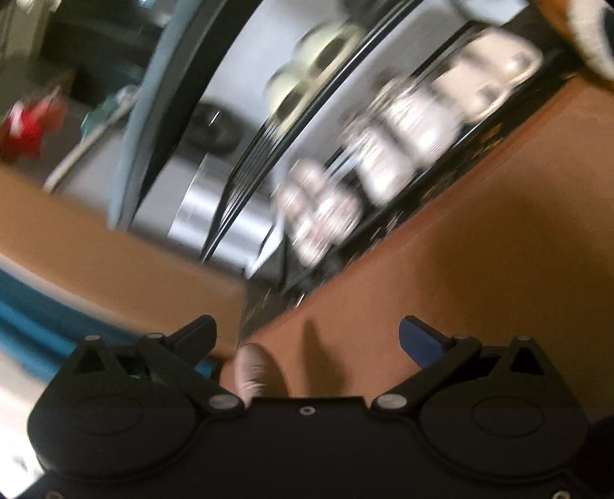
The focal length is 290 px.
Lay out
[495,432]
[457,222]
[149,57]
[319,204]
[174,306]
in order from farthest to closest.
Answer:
[149,57] → [174,306] → [319,204] → [457,222] → [495,432]

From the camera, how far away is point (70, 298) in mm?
680

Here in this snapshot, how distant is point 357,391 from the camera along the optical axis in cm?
44.7

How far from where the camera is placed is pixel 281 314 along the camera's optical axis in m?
0.777

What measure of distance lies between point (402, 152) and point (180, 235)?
84.2 centimetres

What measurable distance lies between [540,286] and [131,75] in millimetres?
2445

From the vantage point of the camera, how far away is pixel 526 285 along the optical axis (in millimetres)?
277

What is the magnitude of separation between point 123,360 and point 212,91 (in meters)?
1.969

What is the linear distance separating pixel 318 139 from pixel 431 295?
2.897ft

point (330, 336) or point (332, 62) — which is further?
point (330, 336)

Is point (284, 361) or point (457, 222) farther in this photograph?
point (284, 361)

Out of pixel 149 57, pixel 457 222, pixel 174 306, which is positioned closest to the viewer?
pixel 457 222

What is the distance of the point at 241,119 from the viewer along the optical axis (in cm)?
171.7

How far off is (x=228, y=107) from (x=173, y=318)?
57.05 inches

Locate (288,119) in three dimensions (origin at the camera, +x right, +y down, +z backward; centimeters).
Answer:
(-3.0, -20.1, -39.3)

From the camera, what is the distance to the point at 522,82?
0.273m

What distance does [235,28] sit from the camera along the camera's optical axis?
0.416 meters

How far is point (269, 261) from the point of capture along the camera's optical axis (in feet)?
3.318

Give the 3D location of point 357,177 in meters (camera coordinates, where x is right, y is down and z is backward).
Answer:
(0.126, -0.199, -0.717)

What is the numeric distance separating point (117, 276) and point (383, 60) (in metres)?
1.236

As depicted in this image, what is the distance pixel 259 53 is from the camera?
1431mm

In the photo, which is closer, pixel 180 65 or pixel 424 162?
pixel 180 65

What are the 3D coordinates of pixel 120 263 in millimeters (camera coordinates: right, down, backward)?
(-639, 30, -822)
